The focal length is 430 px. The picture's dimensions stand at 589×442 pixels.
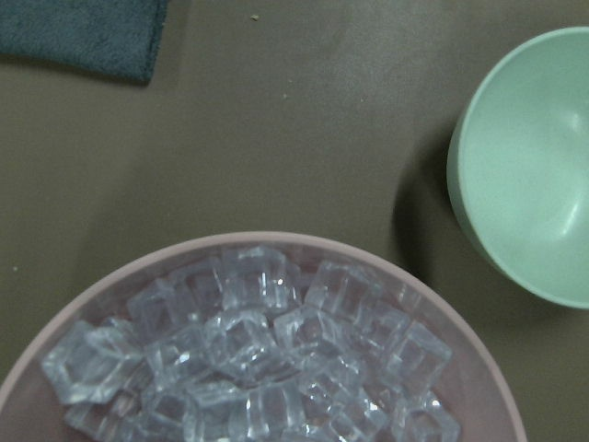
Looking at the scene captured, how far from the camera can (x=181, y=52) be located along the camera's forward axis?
0.250 meters

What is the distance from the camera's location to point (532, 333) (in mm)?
259

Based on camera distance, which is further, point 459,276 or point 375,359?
point 459,276

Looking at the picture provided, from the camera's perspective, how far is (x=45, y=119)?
24.4cm

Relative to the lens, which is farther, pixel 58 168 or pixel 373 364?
pixel 58 168

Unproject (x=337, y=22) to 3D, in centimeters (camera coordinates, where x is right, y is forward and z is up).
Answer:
(2.5, 25.7, 11.9)

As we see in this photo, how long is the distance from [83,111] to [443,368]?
0.766ft

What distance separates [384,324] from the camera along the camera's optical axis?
0.184m

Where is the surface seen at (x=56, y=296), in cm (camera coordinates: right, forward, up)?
(-13.6, 24.2, -4.4)

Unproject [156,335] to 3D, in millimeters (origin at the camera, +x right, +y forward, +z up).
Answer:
(-58, 177, -48)

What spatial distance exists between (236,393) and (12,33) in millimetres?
225

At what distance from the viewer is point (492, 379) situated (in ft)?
0.542

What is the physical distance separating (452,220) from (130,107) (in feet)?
0.664

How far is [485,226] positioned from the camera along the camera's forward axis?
24.7cm

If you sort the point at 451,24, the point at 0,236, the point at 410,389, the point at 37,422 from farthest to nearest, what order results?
the point at 451,24, the point at 0,236, the point at 410,389, the point at 37,422

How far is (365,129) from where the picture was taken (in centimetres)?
25.6

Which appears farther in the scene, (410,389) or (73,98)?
(73,98)

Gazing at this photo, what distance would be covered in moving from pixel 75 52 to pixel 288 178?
137 mm

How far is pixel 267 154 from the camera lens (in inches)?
9.92

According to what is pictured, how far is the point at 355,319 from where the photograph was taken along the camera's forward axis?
0.607 feet

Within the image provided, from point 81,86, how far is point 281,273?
16.9 cm

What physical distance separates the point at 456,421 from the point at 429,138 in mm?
156

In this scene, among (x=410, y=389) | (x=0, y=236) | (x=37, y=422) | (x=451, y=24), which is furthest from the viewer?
(x=451, y=24)
